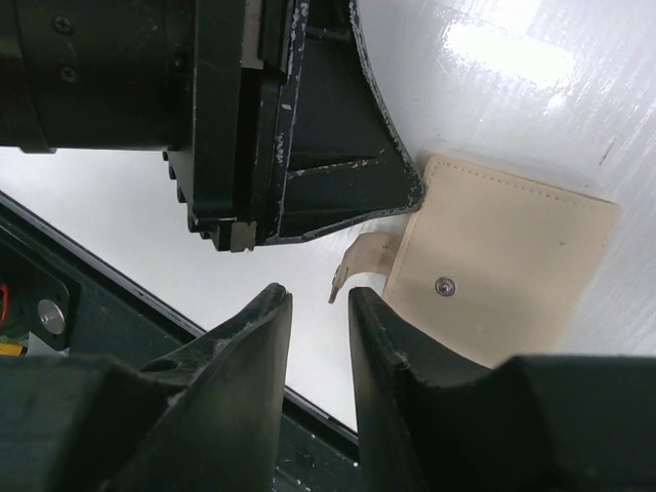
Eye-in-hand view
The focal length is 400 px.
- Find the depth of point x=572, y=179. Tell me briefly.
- Looks like 16.2cm.
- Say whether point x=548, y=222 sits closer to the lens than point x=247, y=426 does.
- no
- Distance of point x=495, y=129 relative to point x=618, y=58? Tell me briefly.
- Estimated: 4.7cm.
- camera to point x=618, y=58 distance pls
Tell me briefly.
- Around 14.6cm.
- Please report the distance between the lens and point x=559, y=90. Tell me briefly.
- Close to 15.6cm.
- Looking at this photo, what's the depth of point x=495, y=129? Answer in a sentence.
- It's 16.8cm away.
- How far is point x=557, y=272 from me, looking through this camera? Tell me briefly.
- Somewhere near 16.2cm.
